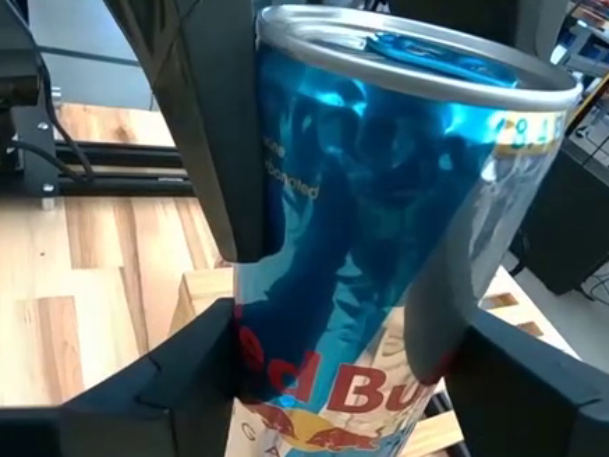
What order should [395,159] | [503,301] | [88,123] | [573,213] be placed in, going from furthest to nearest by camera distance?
1. [573,213]
2. [88,123]
3. [503,301]
4. [395,159]

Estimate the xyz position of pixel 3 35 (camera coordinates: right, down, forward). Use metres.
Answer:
(-0.242, -0.156, 0.362)

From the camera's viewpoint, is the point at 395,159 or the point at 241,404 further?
the point at 241,404

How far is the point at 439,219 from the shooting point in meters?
0.06

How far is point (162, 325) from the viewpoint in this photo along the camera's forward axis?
407 millimetres

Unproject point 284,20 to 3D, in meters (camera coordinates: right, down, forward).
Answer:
(-0.003, -0.035, 0.075)

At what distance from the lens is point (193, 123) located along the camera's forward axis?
0.07 metres

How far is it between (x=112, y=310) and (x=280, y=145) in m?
0.38

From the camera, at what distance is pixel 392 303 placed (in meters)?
0.07

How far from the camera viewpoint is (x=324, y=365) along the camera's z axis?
79 mm

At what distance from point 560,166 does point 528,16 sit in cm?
232.7

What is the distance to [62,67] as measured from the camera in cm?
218.7

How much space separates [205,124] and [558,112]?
50 millimetres

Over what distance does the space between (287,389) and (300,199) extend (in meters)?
0.04

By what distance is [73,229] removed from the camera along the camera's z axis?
448 millimetres

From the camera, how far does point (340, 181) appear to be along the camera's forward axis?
0.06m

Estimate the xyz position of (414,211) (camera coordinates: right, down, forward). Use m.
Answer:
(0.015, -0.002, 0.064)

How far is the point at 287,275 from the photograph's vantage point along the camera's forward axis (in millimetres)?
75

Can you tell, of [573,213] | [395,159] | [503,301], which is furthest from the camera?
[573,213]

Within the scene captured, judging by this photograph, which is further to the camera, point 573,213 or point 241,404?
point 573,213

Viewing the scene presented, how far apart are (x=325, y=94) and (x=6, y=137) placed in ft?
1.54

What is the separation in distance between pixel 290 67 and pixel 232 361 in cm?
5.7

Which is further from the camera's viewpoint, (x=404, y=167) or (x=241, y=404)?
(x=241, y=404)
